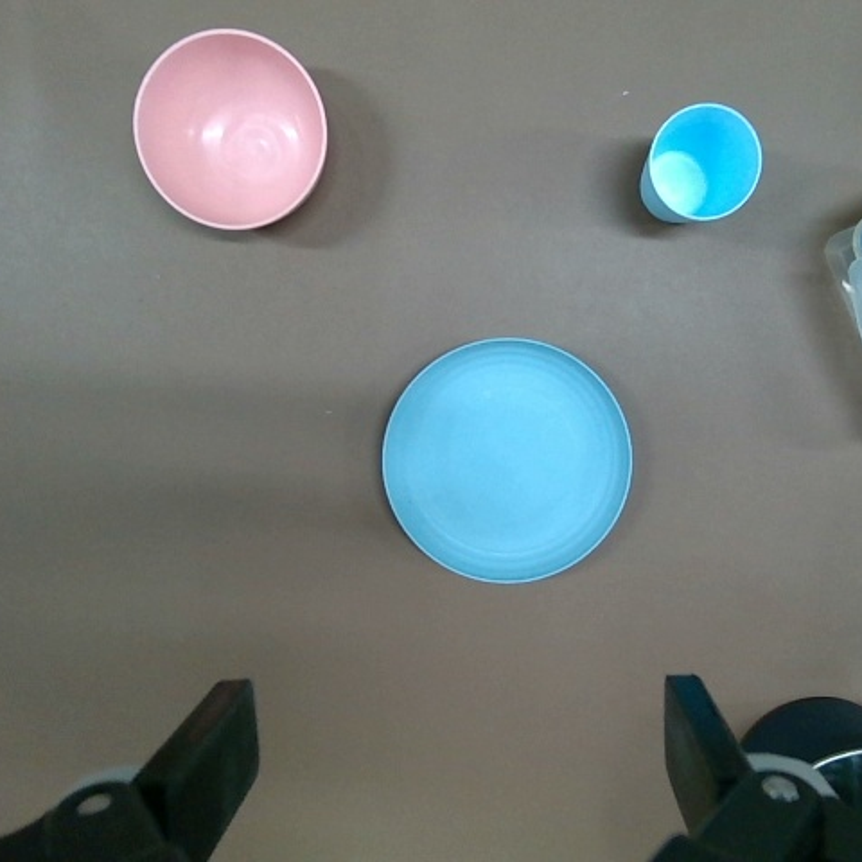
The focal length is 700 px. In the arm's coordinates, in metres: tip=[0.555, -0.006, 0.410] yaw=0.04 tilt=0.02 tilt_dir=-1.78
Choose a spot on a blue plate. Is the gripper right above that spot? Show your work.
Blue plate: pixel (507, 435)
Going straight down, the gripper lands at: (493, 438)
Error right in the image ≈ 0.011 m
Error up in the image ≈ 0.002 m
Image right, in the arm's axes = (cos(yaw), sin(yaw)) = (cos(0.04), sin(0.04)) = (0.999, 0.040)
Image up, in the arm's axes = (-sin(yaw), cos(yaw)) = (-0.040, 0.999)
Move = error right * image right + error up * image up = 0.011 * (0.999, 0.040) + 0.002 * (-0.040, 0.999) = (0.011, 0.002) m
New position = tip + move = (0.555, -0.006) + (0.011, 0.002) = (0.566, -0.004) m
Length of the move = sqrt(0.011^2 + 0.002^2) = 0.011 m
Lined up (within 0.02 m)? 0.011 < 0.02, so yes
